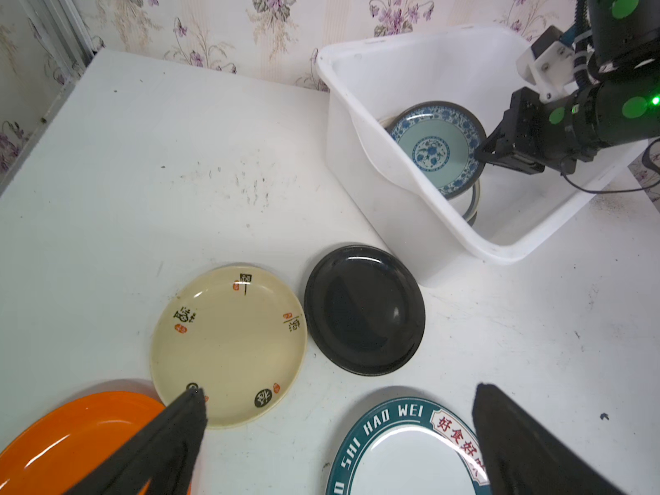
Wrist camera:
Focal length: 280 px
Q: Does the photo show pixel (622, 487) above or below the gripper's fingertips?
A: Below.
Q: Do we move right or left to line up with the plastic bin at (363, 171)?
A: Right.
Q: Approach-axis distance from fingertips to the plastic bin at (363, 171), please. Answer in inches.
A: 12.1 inches.
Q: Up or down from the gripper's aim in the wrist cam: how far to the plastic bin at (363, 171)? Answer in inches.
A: Up: 0.1 inches.
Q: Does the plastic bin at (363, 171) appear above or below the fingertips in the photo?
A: Above.
